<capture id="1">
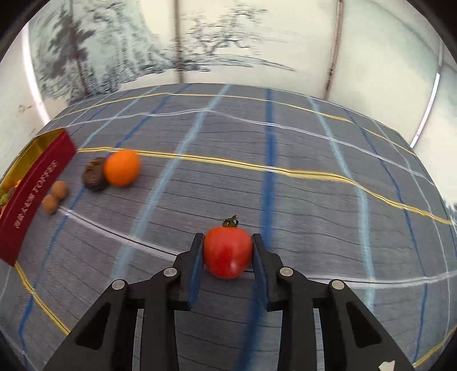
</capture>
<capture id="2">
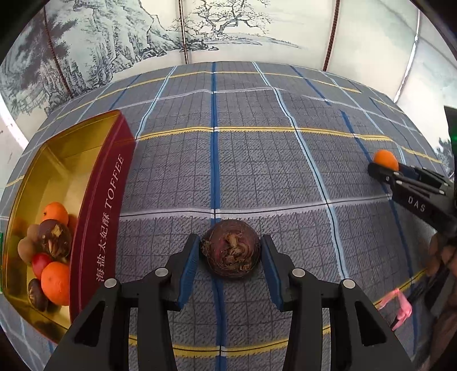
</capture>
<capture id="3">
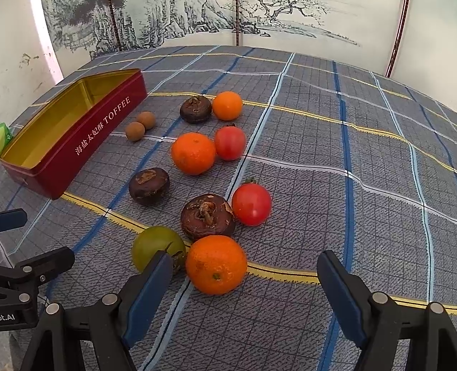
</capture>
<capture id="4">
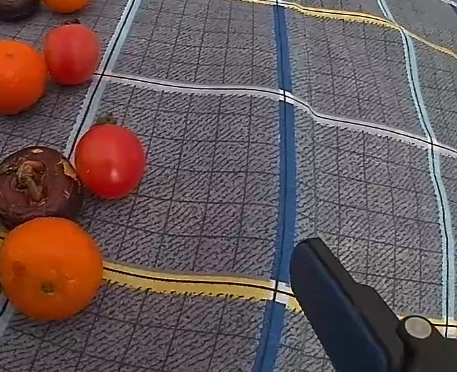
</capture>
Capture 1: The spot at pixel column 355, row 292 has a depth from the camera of 0.095 m.
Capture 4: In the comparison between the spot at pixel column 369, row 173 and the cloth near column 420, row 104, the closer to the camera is the spot at pixel column 369, row 173.
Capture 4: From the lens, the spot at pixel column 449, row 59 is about 0.281 m away.
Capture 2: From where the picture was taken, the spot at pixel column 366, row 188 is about 0.157 m away.
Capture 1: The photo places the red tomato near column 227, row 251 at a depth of 0.098 m.
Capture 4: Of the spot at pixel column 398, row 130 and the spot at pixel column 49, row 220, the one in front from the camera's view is the spot at pixel column 49, row 220.
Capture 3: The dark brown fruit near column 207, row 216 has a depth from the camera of 0.151 m.
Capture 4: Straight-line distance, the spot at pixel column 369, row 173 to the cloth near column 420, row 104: 0.082 m.
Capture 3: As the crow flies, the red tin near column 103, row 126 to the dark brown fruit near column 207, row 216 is 0.212 m.
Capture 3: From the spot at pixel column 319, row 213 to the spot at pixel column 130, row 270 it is 0.161 m.
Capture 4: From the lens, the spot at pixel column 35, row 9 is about 0.240 m away.
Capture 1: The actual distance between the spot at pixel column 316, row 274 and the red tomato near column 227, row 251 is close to 0.073 m.
